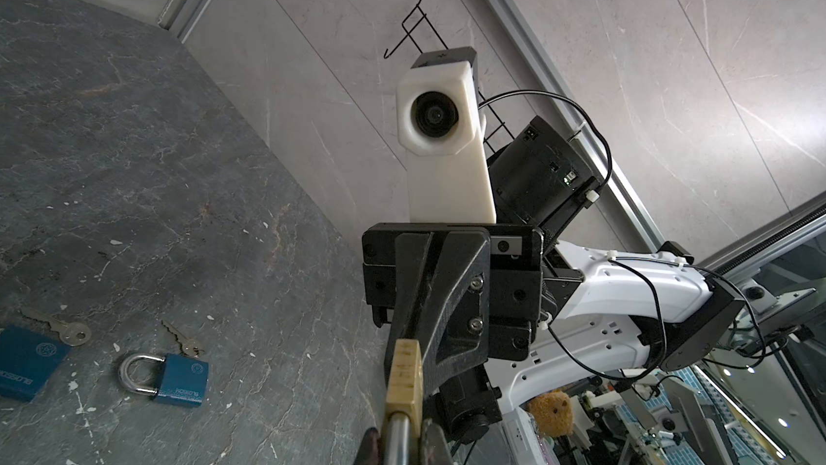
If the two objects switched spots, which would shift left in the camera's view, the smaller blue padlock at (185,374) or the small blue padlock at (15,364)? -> the smaller blue padlock
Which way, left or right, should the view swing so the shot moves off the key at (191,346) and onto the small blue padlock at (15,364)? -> left
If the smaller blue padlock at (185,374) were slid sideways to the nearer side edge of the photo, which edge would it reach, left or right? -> left
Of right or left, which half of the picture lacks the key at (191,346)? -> right
